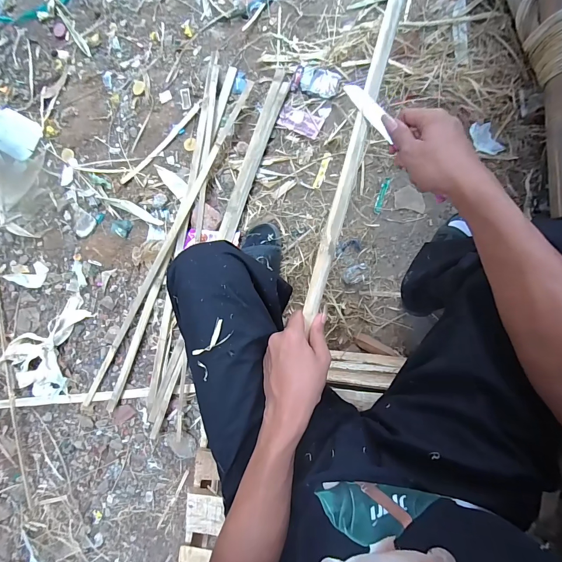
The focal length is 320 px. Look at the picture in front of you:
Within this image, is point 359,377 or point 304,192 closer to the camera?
point 359,377

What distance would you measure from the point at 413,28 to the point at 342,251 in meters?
0.568

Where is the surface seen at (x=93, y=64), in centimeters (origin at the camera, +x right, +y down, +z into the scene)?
(-53.7, -61.2, 93.7)

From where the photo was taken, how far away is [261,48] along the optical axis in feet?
2.937

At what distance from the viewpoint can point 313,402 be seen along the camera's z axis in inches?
13.79

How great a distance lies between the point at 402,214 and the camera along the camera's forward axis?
2.757 ft

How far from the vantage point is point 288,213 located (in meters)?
0.865

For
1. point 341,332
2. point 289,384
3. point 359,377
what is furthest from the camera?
point 341,332

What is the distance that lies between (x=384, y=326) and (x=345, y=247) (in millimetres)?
222

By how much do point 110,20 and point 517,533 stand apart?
133.7 centimetres

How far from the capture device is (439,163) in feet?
1.149

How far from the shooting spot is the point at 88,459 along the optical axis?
0.874 metres

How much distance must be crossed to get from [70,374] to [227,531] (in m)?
0.784

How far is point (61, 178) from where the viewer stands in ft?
3.017

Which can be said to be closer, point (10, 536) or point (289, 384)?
point (289, 384)

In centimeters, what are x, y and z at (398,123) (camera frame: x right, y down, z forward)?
(13.5, -18.1, 40.1)

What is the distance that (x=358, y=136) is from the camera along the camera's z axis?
0.420m

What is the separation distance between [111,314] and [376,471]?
811mm

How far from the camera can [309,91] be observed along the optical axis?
872mm

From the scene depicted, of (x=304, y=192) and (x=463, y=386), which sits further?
(x=304, y=192)

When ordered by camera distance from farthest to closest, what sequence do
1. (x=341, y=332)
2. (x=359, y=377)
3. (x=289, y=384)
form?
(x=341, y=332) → (x=359, y=377) → (x=289, y=384)

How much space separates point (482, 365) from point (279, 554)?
295 mm

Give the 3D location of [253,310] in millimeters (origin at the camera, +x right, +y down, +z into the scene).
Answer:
(-35, 37, 390)
